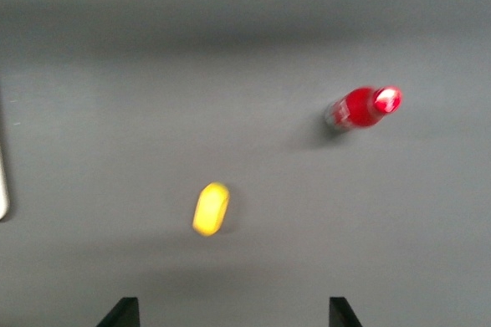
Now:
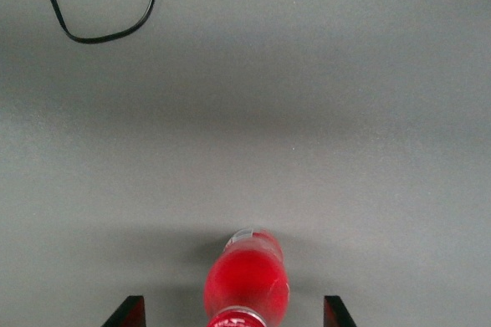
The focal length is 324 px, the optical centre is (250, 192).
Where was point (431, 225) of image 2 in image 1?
[438, 88]
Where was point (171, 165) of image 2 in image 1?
[286, 70]
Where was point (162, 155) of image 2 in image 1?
[281, 65]
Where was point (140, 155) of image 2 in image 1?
[268, 66]
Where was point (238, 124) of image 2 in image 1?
[324, 40]
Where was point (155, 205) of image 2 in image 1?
[280, 95]
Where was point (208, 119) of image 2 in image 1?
[306, 39]
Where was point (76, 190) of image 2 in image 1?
[231, 92]
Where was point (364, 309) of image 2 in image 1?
[404, 141]
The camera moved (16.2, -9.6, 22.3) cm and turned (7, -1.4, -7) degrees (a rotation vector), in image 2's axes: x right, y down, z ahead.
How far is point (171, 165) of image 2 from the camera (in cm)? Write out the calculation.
Same point in image 1: (286, 70)
Lens distortion: small
With the camera's turn undone = (286, 70) rotated by (-7, 1.4, 7) degrees = (304, 118)
Shift in x = 304 - 171 = 133 px
Pixels from centre = 304 - 250 = 54 px
Depth = (focal length * move right - pixels from centre * move ahead) / shift = (324 * 16.2 - 54 * 22.3) / 133 = (5248.8 - 1204.2) / 133 = 4044.6 / 133 = 30.4 cm
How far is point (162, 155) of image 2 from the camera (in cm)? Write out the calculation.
Same point in image 1: (281, 65)
Lens distortion: small
With the camera's turn undone = (281, 65) rotated by (-7, 1.4, 7) degrees = (300, 113)
Shift in x = 300 - 162 = 138 px
Pixels from centre = 300 - 250 = 50 px
Depth = (focal length * move right - pixels from centre * move ahead) / shift = (324 * 16.2 - 50 * 22.3) / 138 = (5248.8 - 1115) / 138 = 4133.8 / 138 = 30.0 cm
